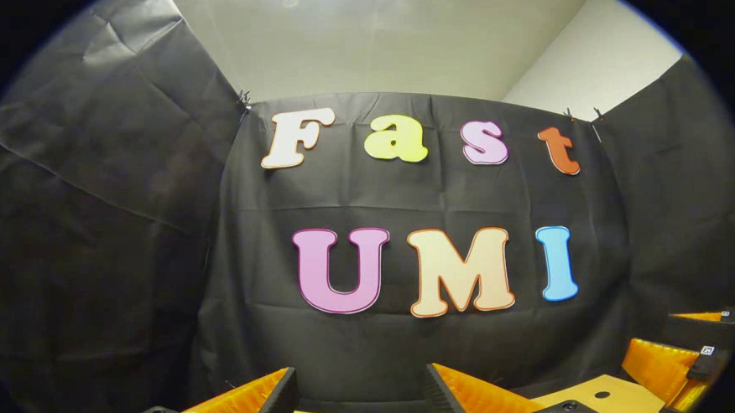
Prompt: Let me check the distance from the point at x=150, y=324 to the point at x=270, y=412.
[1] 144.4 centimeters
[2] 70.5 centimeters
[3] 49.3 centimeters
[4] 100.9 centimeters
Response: 2

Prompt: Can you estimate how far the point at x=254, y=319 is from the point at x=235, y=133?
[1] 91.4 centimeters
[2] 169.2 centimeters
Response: 1

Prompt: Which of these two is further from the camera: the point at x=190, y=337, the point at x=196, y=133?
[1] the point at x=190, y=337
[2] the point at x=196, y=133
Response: 2

